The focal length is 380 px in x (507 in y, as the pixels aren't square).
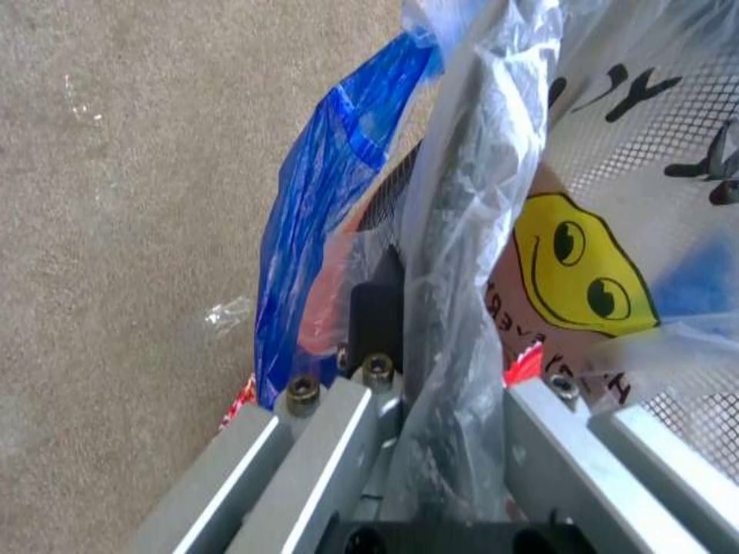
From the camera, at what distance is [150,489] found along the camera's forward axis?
352 mm

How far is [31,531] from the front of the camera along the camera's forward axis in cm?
31.0

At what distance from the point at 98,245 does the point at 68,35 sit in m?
0.161

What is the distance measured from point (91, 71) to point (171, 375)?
0.797 feet

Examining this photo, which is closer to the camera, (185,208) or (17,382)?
(17,382)

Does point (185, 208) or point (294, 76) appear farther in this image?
point (294, 76)

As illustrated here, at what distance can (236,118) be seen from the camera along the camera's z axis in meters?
0.441

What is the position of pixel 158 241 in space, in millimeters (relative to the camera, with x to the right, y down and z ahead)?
(-215, -27, 383)

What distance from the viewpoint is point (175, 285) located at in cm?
38.6

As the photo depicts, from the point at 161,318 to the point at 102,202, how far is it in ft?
0.329

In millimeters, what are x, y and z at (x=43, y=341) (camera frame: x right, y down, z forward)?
(-287, 43, 328)

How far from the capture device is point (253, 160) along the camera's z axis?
44.5cm

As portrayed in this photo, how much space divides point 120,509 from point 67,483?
1.81 inches

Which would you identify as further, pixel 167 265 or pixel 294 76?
pixel 294 76

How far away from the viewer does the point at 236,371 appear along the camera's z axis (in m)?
0.404

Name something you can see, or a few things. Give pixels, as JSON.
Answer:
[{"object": "crinkly bag", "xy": [461, 231]}]

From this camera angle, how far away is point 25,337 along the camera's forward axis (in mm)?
322

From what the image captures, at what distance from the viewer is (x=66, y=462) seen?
1.063ft
